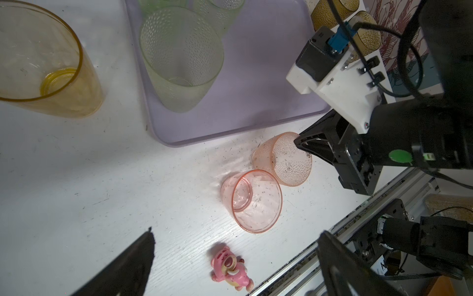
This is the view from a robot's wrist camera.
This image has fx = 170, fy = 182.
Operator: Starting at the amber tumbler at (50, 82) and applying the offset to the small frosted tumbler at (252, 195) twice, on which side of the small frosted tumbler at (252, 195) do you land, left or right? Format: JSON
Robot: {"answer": "right"}
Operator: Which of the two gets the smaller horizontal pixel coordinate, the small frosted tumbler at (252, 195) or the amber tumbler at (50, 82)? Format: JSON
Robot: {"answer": "the amber tumbler"}
